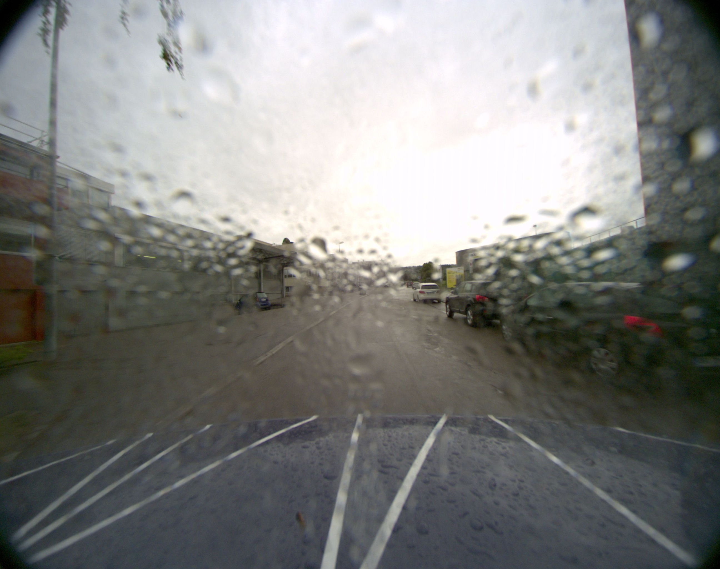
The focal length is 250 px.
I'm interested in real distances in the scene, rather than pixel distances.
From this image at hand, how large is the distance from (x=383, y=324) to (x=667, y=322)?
7.60 meters

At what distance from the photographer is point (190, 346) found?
7.19 m

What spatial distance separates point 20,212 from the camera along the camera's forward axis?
470 inches

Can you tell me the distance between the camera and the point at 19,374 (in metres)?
4.68

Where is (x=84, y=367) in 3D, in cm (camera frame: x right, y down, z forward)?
(-591, 171, 539)

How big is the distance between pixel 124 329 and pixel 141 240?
608 cm

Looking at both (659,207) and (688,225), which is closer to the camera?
(688,225)

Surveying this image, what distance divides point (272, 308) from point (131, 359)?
1502 cm

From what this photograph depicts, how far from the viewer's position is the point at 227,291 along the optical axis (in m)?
24.6

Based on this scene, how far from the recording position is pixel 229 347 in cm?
687

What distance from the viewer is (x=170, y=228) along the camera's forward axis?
64.1ft

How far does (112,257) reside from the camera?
52.0 ft

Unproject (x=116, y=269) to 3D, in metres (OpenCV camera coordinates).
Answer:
(-15.56, -1.10, 16.05)

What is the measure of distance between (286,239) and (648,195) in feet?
154

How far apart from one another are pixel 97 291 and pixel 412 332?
1874 cm

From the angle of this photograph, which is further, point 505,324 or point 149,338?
point 149,338

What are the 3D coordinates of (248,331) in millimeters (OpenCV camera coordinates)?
(-4218, 1636, 9429)

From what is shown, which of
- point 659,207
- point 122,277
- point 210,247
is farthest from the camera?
point 210,247

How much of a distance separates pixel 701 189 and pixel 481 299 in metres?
8.20

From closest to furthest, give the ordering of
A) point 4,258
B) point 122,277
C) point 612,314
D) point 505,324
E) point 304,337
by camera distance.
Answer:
1. point 612,314
2. point 505,324
3. point 304,337
4. point 4,258
5. point 122,277

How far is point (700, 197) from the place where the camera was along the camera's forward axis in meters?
8.28

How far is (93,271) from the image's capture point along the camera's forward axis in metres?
15.0

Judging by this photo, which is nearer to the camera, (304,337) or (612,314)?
(612,314)
